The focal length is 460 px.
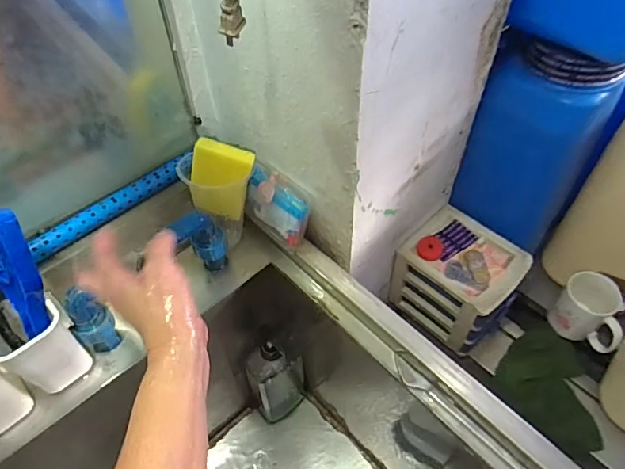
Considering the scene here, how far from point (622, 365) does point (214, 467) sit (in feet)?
2.278

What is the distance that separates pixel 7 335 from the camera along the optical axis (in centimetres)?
49.4

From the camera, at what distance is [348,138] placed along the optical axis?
1.508 feet

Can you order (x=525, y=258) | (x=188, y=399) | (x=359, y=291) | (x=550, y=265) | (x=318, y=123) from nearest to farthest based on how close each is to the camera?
1. (x=188, y=399)
2. (x=318, y=123)
3. (x=359, y=291)
4. (x=525, y=258)
5. (x=550, y=265)

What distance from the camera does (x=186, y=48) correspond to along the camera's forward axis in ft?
1.853

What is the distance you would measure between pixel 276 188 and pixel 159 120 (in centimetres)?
17.9

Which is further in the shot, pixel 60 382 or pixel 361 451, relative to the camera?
pixel 361 451

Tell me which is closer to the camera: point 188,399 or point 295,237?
point 188,399

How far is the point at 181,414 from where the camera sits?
327 mm

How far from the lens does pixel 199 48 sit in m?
0.576

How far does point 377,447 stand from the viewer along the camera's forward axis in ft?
2.837

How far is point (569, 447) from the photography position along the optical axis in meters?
0.707

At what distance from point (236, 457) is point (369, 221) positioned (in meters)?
0.551

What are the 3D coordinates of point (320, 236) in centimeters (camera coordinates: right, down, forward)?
(1.1, 0.3, 63.1)

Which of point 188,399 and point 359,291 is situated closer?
point 188,399

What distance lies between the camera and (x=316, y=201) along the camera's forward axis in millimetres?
588

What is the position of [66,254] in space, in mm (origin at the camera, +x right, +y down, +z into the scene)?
(-298, 25, 563)

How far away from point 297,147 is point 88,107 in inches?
9.30

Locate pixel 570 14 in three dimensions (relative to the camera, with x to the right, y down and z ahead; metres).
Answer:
(0.287, -0.244, 0.511)

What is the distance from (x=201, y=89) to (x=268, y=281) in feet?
0.975

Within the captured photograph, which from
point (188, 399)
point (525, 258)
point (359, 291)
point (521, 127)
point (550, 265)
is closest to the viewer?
point (188, 399)

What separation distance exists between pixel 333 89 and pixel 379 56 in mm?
55

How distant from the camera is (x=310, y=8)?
15.53 inches
